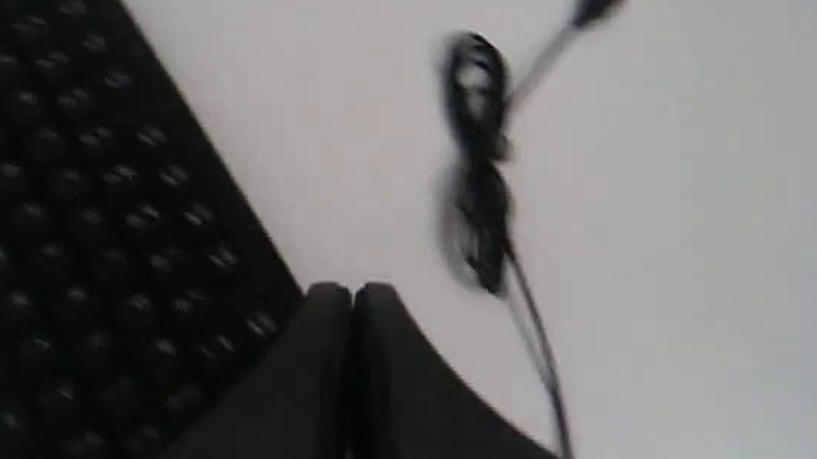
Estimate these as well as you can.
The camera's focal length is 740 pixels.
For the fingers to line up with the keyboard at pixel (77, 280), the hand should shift 4.0in to the left.
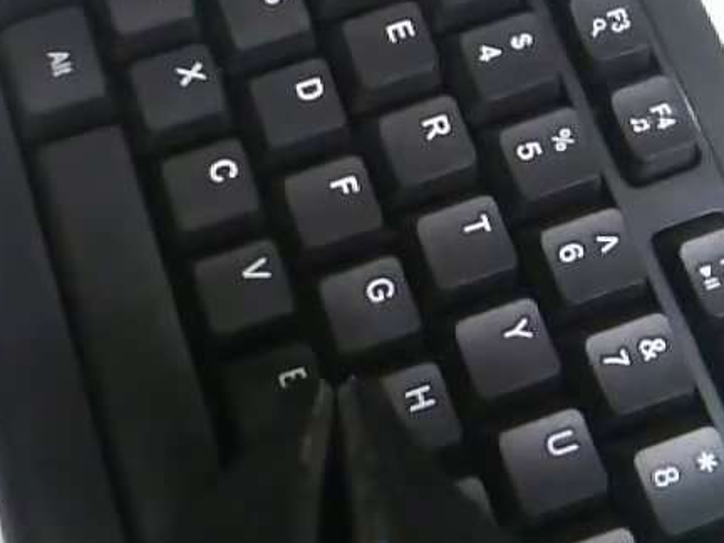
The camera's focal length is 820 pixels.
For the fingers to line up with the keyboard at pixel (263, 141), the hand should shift 0.5in to the left.
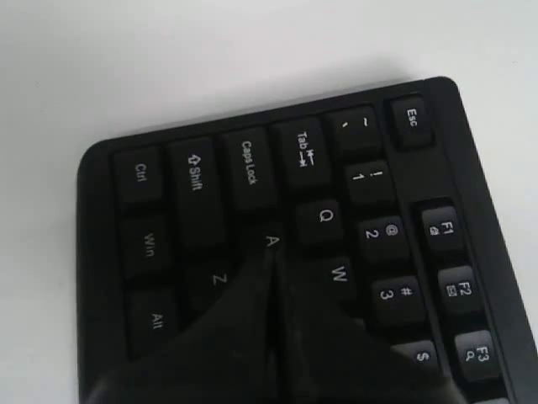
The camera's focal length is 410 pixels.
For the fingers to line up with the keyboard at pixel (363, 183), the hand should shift 1.2in to the right.
